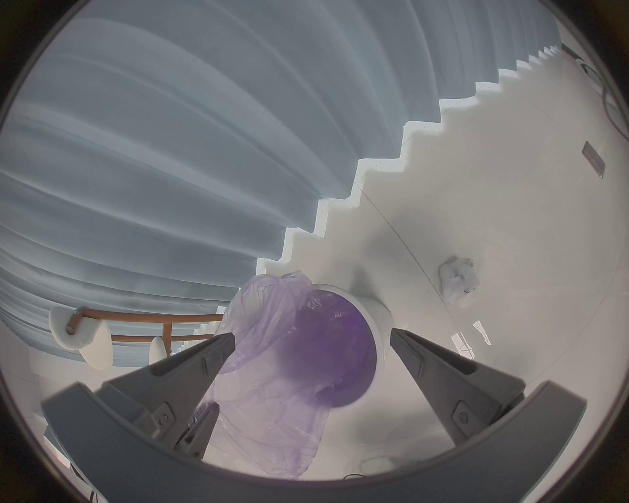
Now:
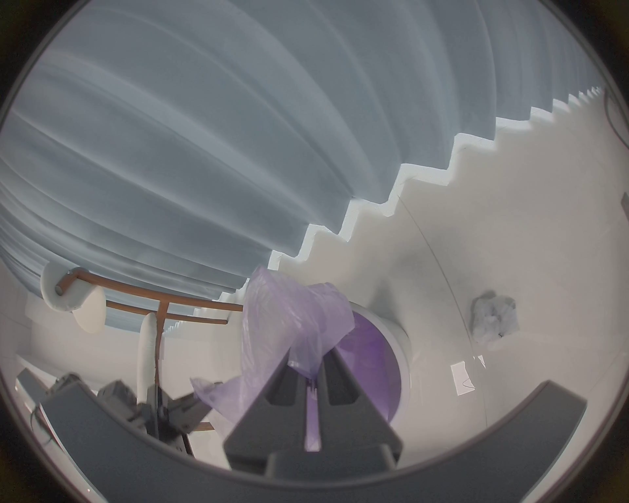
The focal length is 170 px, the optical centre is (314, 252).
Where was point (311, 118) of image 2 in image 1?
[269, 138]
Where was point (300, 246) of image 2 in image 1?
[281, 250]
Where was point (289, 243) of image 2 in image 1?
[271, 248]
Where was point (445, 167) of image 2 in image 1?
[397, 156]
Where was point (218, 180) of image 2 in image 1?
[198, 204]
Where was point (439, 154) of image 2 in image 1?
[388, 146]
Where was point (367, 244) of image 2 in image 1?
[339, 237]
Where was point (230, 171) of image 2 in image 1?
[207, 194]
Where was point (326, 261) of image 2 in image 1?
[307, 258]
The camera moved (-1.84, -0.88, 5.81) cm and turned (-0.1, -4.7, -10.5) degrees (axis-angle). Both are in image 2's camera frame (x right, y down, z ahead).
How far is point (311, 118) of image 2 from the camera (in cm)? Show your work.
In image 1: (269, 138)
Lens distortion: too large to triangulate
Estimated depth ≈ 26.7 cm
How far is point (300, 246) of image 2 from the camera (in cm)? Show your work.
In image 1: (281, 250)
Lens distortion: small
With the camera's turn undone = (281, 250) rotated by (0.1, 4.7, 10.5) degrees = (296, 245)
Shift in x = 296 - 300 = -4 px, too small to triangulate
Estimated depth ≈ 61.4 cm
